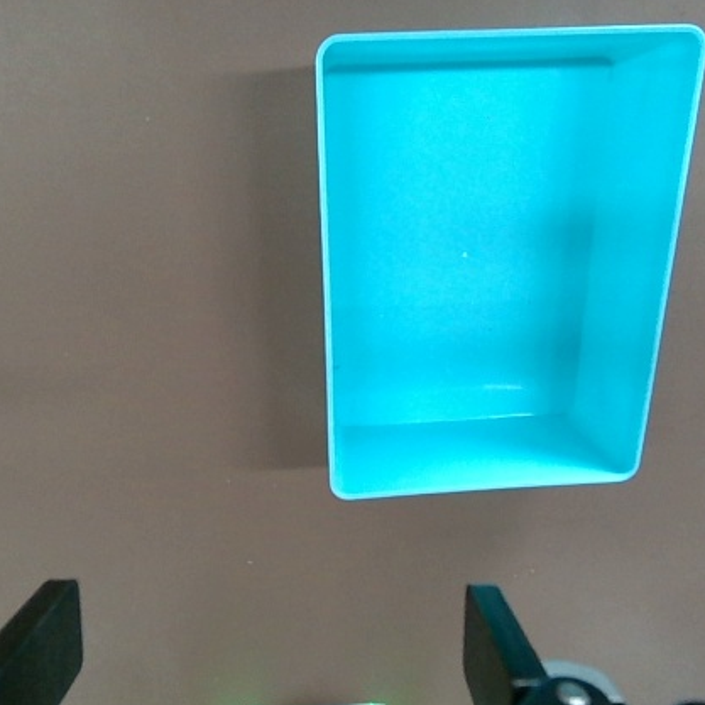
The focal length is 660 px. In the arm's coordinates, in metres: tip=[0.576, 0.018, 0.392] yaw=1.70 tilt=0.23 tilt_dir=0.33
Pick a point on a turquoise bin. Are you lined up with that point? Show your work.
Turquoise bin: at (504, 168)
Going straight down, the gripper lands at: (279, 273)
Gap right in the image ≈ 0.181 m
Gap up in the image ≈ 0.080 m
Image right, in the arm's axes = (cos(yaw), sin(yaw)) = (cos(1.70), sin(1.70)) = (-0.129, 0.992)
Image up, in the arm's axes = (-sin(yaw), cos(yaw)) = (-0.992, -0.129)
Move = gap right × image right + gap up × image up = 0.181 × (-0.129, 0.992) + 0.080 × (-0.992, -0.129) = (-0.103, 0.169) m
New position = tip + move = (0.576, 0.018) + (-0.103, 0.169) = (0.473, 0.187) m
Length of the move = √((-0.103)² + 0.169²) = 0.198 m
Lined up (within 0.02 m)? 0.198 ≥ 0.02, so no
